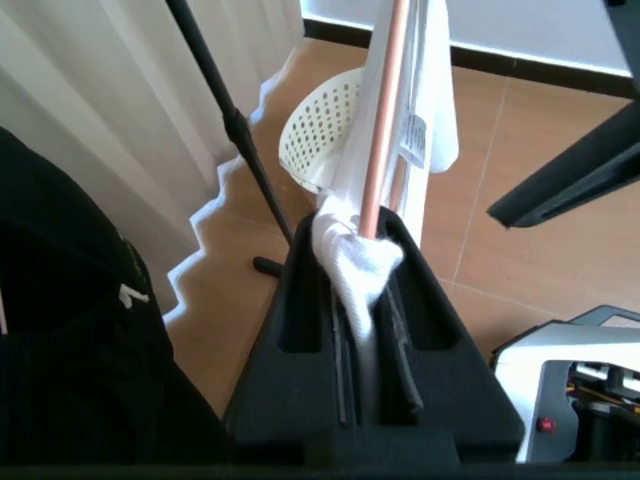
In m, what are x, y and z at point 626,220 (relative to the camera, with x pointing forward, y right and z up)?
(1.194, 0.849, 0.054)

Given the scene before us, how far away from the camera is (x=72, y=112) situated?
74.9 cm

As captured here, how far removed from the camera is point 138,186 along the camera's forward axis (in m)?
0.991

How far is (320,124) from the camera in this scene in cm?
126.4

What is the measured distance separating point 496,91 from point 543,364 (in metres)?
0.904

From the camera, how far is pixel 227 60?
118.7cm

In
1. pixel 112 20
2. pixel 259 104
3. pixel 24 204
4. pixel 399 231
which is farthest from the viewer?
pixel 259 104

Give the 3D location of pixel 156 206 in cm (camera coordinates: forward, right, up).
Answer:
(108.5, -41.4, 8.6)

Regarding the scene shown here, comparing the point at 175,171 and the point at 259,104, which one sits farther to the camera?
the point at 259,104

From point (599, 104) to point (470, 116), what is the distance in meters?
0.381

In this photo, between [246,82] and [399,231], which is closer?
[399,231]

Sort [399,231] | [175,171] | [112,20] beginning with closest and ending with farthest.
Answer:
[399,231], [112,20], [175,171]

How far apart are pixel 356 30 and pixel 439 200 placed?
699mm

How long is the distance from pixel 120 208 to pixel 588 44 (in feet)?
4.347

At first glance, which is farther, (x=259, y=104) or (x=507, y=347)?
(x=259, y=104)

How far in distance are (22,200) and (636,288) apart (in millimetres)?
1338

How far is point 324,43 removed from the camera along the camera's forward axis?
1.612 m

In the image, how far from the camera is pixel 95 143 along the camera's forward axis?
0.824 metres

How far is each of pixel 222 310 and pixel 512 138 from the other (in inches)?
41.04

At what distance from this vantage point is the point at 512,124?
1.365 meters

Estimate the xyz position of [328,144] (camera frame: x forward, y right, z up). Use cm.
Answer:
(135.5, 2.6, 29.9)

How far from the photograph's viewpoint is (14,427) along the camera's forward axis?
264 mm

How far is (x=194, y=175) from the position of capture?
121.0cm
